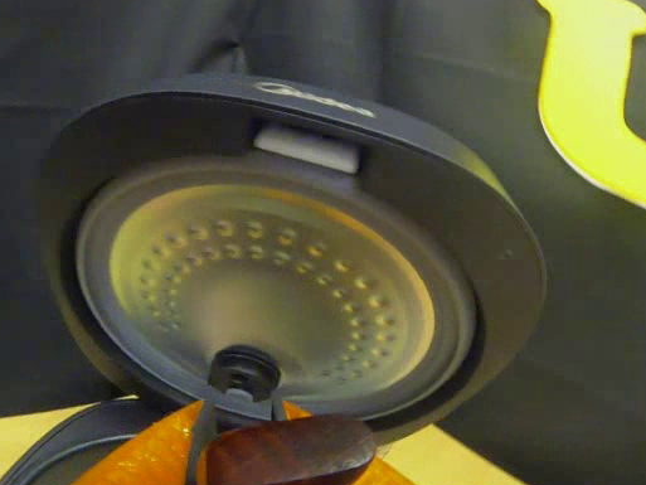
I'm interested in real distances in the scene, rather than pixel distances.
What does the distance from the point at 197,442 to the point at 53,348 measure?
1.047 metres

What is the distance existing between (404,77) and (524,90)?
0.594 feet

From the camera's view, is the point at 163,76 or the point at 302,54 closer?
the point at 302,54

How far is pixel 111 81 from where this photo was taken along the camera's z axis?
0.746 meters

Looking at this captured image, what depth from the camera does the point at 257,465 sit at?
0.212ft

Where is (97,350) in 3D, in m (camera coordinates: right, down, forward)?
(-0.114, 0.065, 0.179)

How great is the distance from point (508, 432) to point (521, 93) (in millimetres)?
601

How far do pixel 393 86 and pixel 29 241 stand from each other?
82.7 centimetres

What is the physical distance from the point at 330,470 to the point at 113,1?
100.2 cm

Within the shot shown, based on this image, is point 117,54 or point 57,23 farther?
point 117,54

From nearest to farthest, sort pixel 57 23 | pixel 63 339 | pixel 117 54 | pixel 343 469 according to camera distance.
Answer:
pixel 343 469, pixel 57 23, pixel 117 54, pixel 63 339

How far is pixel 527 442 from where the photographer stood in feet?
1.850

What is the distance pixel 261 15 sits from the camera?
62.4 cm

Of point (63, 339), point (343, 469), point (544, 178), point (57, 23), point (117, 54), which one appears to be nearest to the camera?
point (343, 469)

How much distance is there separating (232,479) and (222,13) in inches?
31.99

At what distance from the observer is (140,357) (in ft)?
0.631

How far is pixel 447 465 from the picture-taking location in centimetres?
61.2

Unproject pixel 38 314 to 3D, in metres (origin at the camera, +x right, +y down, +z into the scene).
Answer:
(-0.693, 0.209, 0.803)

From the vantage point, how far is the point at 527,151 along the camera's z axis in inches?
19.90

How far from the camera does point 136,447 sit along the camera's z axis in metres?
0.095

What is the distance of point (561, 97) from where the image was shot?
43.7 cm

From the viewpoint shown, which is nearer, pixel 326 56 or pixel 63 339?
pixel 326 56

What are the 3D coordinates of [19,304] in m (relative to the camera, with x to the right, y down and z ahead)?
(-0.711, 0.174, 0.751)
